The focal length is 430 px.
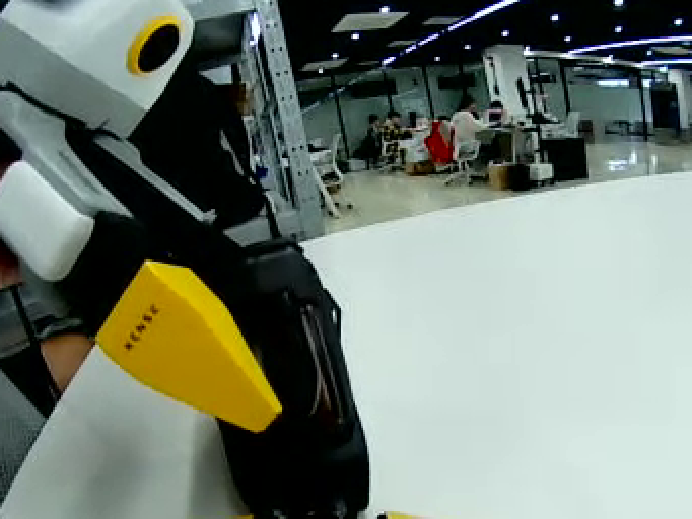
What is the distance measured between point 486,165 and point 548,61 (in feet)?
7.96

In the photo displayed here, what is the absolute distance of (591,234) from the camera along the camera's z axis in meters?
0.37

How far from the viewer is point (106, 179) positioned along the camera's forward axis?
0.16 metres

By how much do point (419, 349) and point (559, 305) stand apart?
0.10m

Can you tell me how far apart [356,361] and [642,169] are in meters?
5.21

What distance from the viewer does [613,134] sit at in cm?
528.5

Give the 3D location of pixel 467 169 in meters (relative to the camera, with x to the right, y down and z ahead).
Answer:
(1.487, -1.130, 5.063)

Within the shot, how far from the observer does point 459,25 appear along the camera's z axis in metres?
5.39

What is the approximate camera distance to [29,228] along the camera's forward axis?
8.7 cm

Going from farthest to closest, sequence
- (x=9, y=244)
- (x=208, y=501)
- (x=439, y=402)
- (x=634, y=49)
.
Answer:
(x=634, y=49)
(x=439, y=402)
(x=208, y=501)
(x=9, y=244)

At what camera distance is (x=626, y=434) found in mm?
132

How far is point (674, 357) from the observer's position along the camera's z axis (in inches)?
6.58

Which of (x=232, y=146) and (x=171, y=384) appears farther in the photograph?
(x=232, y=146)

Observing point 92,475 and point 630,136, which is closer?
point 92,475

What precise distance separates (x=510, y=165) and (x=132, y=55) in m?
4.86

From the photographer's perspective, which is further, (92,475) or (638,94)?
(638,94)

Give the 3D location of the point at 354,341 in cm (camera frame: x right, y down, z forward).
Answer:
(0.5, 4.9, 25.2)

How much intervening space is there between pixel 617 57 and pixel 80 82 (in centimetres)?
752.3

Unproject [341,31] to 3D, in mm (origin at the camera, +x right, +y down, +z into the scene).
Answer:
(-17, -3197, 5395)

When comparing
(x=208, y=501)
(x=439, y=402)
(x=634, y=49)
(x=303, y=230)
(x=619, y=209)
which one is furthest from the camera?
(x=634, y=49)

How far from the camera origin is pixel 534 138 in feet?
15.23

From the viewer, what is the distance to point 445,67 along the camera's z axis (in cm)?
596.3

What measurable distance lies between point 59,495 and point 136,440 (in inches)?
2.01
